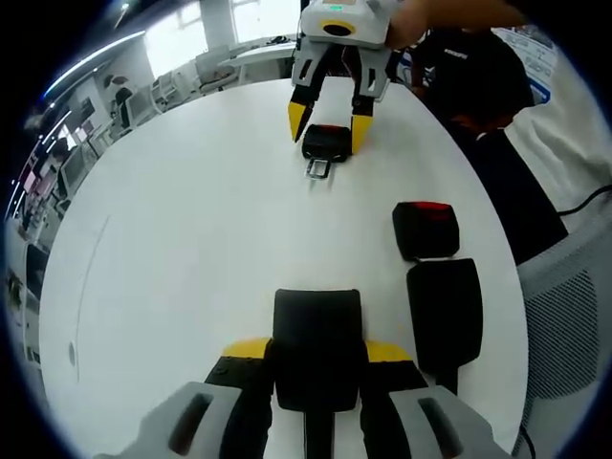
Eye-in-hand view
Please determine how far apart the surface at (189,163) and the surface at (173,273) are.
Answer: 15.8 cm
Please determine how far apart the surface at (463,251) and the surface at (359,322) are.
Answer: 13.1 cm
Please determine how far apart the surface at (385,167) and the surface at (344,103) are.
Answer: 18.2 cm
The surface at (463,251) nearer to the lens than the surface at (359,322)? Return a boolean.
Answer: false
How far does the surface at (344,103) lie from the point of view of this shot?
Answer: 28.7 cm
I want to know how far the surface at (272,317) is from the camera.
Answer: 13.4 cm
